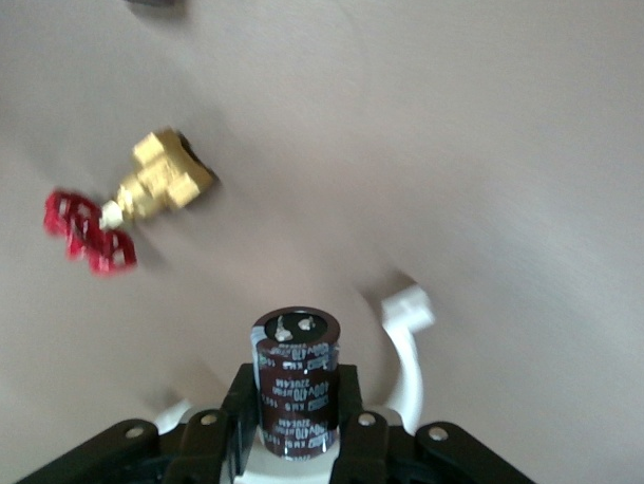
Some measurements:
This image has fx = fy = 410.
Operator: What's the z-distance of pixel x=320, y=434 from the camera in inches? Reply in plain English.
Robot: It's about 5.6 in away.
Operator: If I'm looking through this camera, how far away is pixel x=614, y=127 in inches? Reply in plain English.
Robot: The camera is 7.9 in from pixel x=614, y=127.
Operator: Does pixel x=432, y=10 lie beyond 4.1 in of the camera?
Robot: Yes
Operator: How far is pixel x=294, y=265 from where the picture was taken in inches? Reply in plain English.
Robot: 9.3 in, roughly.
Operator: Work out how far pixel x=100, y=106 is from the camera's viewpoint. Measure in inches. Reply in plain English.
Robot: That's 8.3 in.
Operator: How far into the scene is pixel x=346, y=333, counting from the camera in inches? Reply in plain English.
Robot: 9.9 in, roughly.
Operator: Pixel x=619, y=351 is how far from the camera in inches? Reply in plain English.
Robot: It's 9.6 in away.
